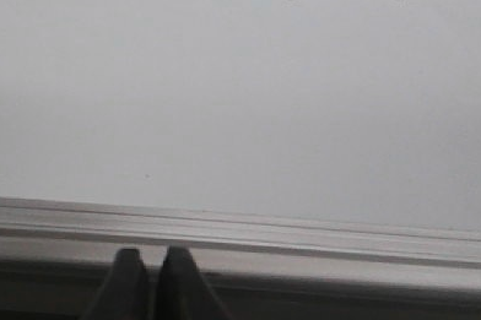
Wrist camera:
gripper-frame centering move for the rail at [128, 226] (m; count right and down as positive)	-0.007, 0.024
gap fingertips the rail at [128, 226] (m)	0.069
